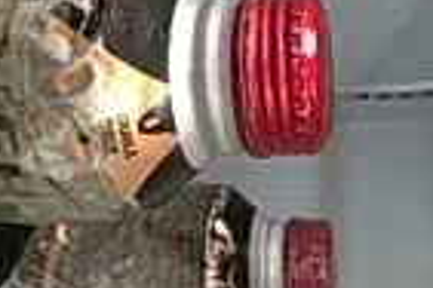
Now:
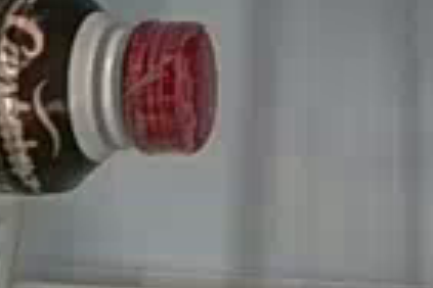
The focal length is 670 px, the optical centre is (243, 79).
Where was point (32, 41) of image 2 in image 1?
[225, 238]
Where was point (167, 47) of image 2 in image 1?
[315, 240]
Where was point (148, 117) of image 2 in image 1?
out of view
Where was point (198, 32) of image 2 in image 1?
[333, 228]
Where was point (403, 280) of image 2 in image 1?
out of view
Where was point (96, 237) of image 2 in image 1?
out of view
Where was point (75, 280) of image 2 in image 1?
out of view
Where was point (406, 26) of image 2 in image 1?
out of view
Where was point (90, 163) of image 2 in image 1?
out of view
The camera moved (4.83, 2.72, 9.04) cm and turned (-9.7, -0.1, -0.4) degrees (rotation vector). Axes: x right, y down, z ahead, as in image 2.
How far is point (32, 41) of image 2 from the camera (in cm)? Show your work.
Match in image 1: (225, 238)
Lens distortion: small
With the camera's turn undone = (225, 238) rotated by (9.7, 0.1, 0.4) degrees = (226, 122)
Parallax in x = 226 - 32 = 194 px
Pixels from centre = 226 - 243 = -17 px
Depth = (focal length * move right - pixels from centre * move ahead) / parallax = (670 * 4.83 - (-17) * 9.04) / 194 = (3236.1 - (-153.68)) / 194 = 3389.78 / 194 = 17.5 cm
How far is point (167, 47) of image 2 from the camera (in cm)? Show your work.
Match in image 1: (315, 240)
Lens distortion: small
With the camera's turn undone = (315, 240) rotated by (9.7, 0.1, 0.4) degrees = (314, 124)
Parallax in x = 314 - 167 = 147 px
Pixels from centre = 314 - 243 = 71 px
Depth = (focal length * move right - pixels from centre * move ahead) / parallax = (670 * 4.83 - 71 * 9.04) / 147 = (3236.1 - 641.84) / 147 = 2594.26 / 147 = 17.6 cm
